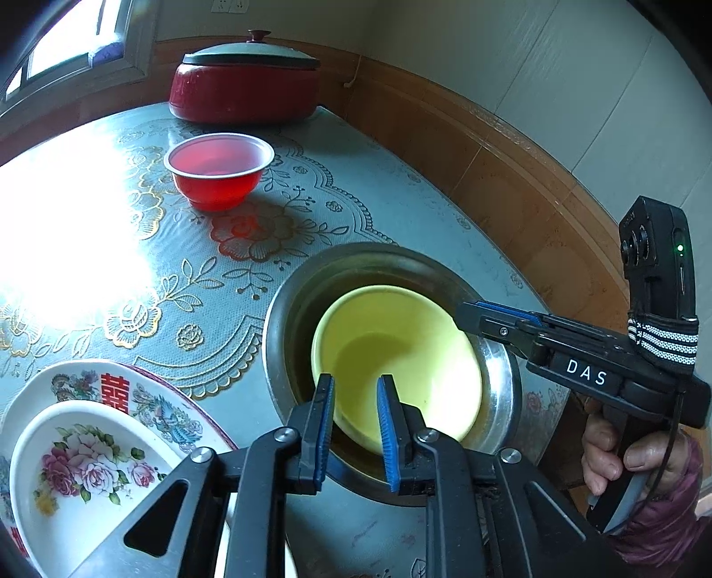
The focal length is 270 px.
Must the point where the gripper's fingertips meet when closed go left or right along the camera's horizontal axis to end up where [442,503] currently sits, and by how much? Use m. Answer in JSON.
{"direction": "right", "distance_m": 0.020}

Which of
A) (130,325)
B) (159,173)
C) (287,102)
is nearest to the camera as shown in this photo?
(130,325)

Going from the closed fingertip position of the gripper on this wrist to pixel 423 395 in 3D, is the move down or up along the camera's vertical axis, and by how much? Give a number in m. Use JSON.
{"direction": "down", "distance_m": 0.025}

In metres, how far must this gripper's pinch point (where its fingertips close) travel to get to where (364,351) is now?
0.057

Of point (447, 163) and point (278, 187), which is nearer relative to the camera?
point (278, 187)

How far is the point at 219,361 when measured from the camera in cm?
17.0

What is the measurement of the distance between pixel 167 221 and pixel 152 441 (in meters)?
0.221

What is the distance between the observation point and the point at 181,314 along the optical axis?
6.98 inches

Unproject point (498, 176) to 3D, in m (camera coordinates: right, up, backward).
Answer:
(0.558, 0.515, -0.864)

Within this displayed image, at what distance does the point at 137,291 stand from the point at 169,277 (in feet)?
0.103

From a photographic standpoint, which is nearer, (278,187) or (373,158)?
(278,187)

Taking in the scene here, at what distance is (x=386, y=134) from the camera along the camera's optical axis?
1.165 m

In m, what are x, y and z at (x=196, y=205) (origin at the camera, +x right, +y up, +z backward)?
(-0.165, 0.107, -0.233)

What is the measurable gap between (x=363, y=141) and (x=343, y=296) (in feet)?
1.516

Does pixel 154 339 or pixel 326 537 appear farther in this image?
pixel 154 339

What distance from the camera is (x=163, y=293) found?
18.0 cm

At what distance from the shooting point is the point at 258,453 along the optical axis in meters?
0.065

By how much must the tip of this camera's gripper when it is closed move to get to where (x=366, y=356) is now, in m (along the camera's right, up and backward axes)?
(0.008, 0.002, -0.055)

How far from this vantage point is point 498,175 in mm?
864

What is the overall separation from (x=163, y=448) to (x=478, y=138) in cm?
121.9

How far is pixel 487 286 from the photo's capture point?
322 millimetres

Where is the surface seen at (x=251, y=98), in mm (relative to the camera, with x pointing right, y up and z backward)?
(-178, 362, -340)

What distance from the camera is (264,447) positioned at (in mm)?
68

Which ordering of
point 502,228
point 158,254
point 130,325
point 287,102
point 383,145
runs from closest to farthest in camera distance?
1. point 130,325
2. point 158,254
3. point 287,102
4. point 502,228
5. point 383,145

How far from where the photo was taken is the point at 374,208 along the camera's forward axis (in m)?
0.336

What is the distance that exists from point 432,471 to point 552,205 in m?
1.057

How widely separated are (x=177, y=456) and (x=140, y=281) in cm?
15.8
